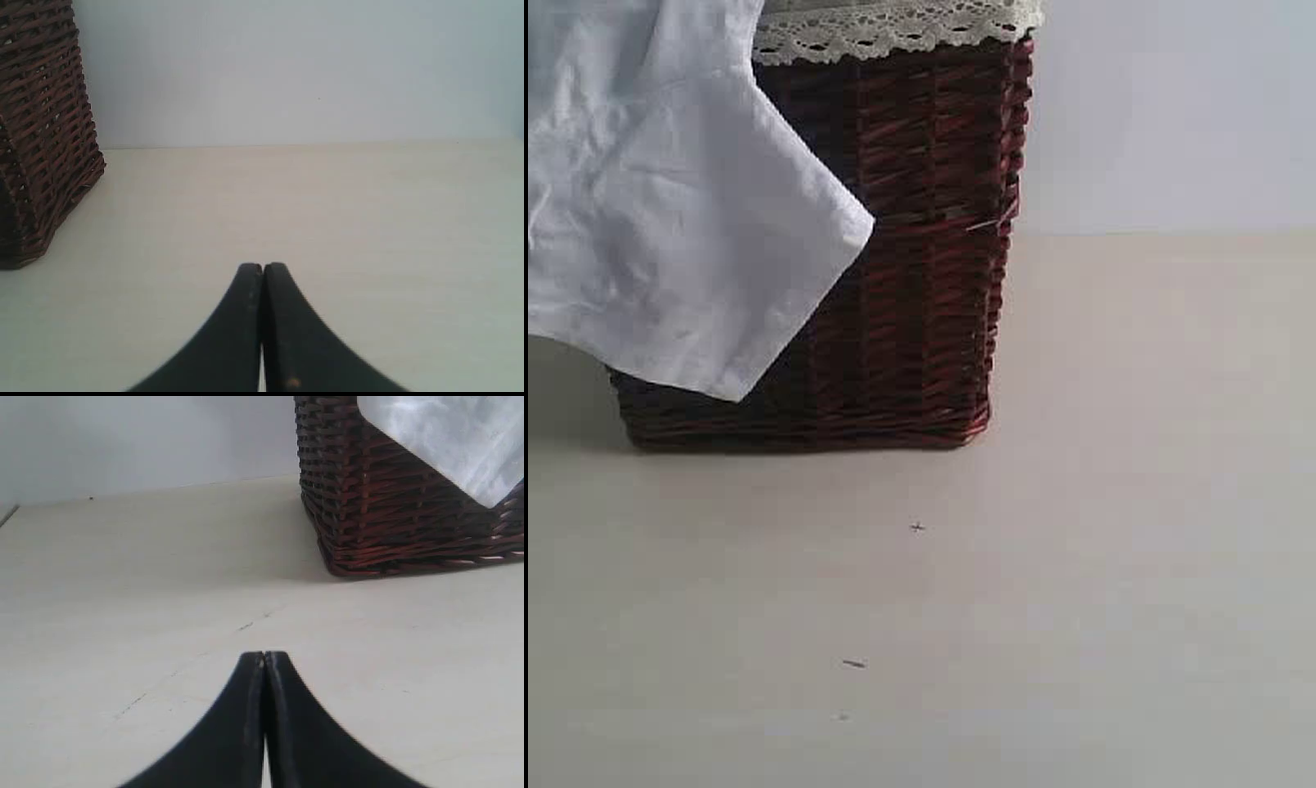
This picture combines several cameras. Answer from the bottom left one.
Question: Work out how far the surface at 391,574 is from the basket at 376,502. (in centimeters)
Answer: My estimate is 9.1cm.

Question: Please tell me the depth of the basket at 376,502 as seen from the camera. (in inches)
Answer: Roughly 14.9in.

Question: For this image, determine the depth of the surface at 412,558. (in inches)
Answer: The surface at 412,558 sits about 16.8in away.

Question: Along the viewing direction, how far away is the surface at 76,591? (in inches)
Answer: It's roughly 18.4in from the lens.

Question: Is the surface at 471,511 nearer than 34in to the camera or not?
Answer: yep

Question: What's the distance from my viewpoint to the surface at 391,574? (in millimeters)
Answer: The depth is 430mm.

